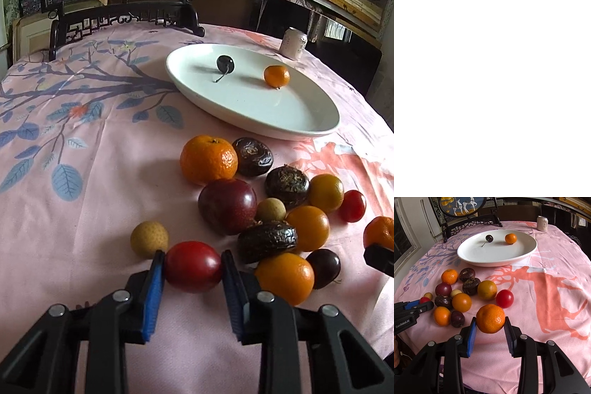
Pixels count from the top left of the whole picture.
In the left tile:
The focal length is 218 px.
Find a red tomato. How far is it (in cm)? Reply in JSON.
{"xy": [192, 266], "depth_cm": 10.3}
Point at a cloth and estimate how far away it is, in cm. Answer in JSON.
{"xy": [50, 223], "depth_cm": 14.0}
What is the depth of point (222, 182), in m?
0.145
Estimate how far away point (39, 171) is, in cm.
16.3
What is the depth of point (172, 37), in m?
0.399
